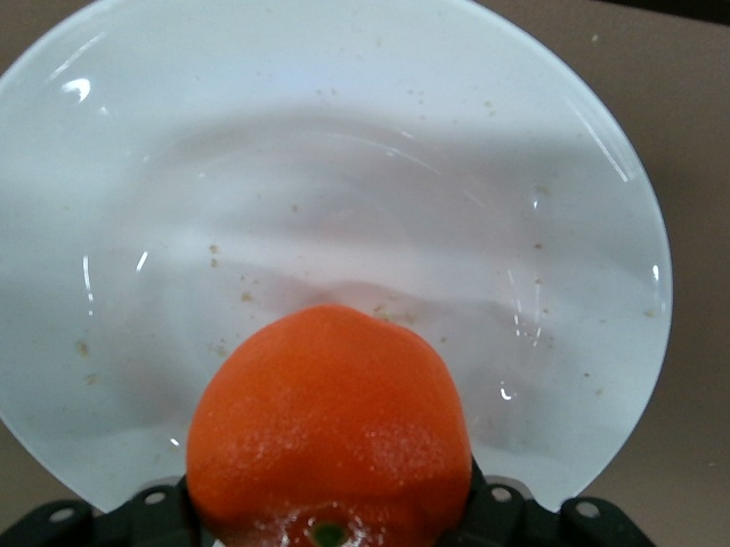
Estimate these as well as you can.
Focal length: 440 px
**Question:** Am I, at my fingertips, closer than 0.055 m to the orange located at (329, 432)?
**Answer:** Nope

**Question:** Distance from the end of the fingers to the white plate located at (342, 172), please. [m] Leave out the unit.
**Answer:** 0.10

